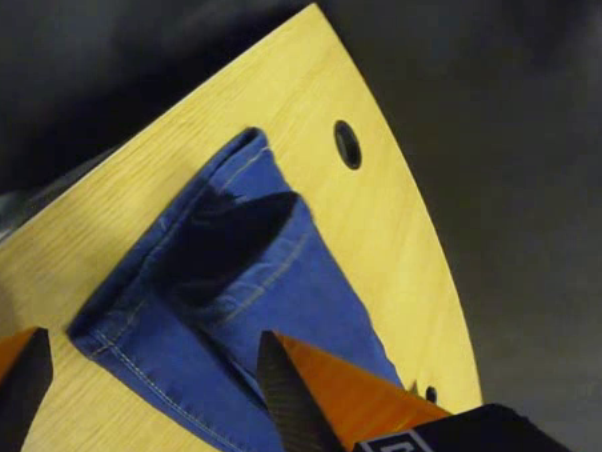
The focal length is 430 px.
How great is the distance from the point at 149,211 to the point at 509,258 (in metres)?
0.588

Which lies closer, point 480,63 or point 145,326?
point 145,326

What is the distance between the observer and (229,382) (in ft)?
0.796

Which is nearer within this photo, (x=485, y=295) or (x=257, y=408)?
(x=257, y=408)

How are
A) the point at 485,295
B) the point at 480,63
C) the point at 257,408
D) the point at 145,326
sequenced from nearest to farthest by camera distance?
the point at 145,326, the point at 257,408, the point at 480,63, the point at 485,295

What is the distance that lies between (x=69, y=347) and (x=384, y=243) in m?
0.381

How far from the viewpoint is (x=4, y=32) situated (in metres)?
0.405

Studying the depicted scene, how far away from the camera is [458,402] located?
772 millimetres

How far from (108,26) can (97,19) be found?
18mm

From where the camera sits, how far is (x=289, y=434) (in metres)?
0.118

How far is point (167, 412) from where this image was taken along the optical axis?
0.210m

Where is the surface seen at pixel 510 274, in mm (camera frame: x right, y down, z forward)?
(357, 101, 646)

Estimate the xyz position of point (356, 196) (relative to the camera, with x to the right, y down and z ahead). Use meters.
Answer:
(0.059, -0.033, 0.448)

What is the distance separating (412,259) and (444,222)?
122 millimetres

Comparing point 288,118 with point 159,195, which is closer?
point 159,195

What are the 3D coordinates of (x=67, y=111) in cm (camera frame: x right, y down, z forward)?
(-36.8, -20.6, 57.5)

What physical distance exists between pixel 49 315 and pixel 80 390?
0.154 ft

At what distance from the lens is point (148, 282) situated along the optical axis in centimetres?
20.6

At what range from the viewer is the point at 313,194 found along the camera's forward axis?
14.82 inches

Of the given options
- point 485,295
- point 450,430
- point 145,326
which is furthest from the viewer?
point 485,295

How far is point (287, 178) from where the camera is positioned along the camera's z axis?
34.4cm

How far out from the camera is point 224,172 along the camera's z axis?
0.268m

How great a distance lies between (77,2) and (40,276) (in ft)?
1.441
